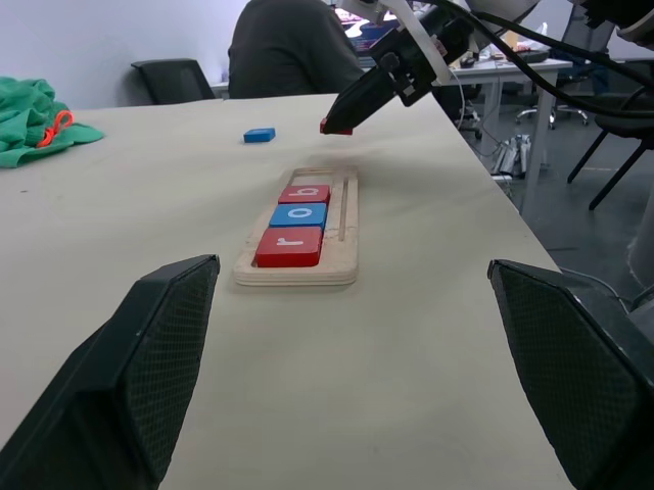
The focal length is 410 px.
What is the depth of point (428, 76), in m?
0.293
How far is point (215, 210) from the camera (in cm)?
27.9
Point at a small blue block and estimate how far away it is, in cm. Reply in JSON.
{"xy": [289, 214], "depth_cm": 23.6}
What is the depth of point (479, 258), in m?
0.202
